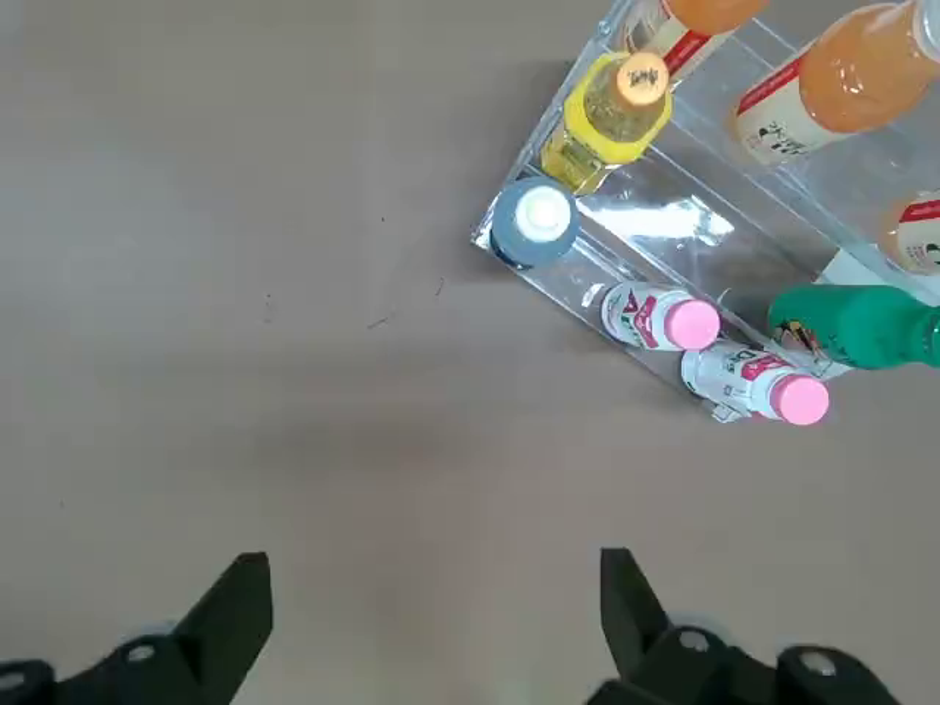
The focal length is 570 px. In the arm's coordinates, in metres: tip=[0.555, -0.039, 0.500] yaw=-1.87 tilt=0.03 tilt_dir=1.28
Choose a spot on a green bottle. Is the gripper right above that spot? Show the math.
Green bottle: at (859, 326)
Where the gripper would land: (477, 352)
Offset right in the picture ≈ 0.287 m
Offset up in the picture ≈ 0.044 m
Picture right, in the arm's axes = (cos(yaw), sin(yaw)) = (cos(-1.87), sin(-1.87)) = (-0.295, -0.956)
Picture up, in the arm's axes = (-sin(yaw), cos(yaw)) = (0.956, -0.295)
Move = offset right · picture right + offset up · picture up = 0.287 · (-0.295, -0.956) + 0.044 · (0.956, -0.295) = (-0.043, -0.287) m
New position = tip + move = (0.555, -0.039) + (-0.043, -0.287) = (0.512, -0.326) m
Distance to move = √((-0.043)² + (-0.287)²) = 0.290 m
Lined up (within 0.02 m)? 0.290 ≥ 0.02, so no
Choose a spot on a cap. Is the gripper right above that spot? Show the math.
Cap: at (798, 397)
Where the gripper would land: (477, 352)
Offset right in the picture ≈ 0.257 m
Offset up in the picture ≈ -0.014 m
Picture right, in the arm's axes = (cos(yaw), sin(yaw)) = (cos(-1.87), sin(-1.87)) = (-0.295, -0.956)
Picture up, in the arm's axes = (-sin(yaw), cos(yaw)) = (0.956, -0.295)
Move = offset right · picture right + offset up · picture up = 0.257 · (-0.295, -0.956) + (-0.014) · (0.956, -0.295) = (-0.089, -0.242) m
New position = tip + move = (0.555, -0.039) + (-0.089, -0.242) = (0.466, -0.281) m
Distance to move = √((-0.089)² + (-0.242)²) = 0.258 m
Lined up (within 0.02 m)? 0.258 ≥ 0.02, so no
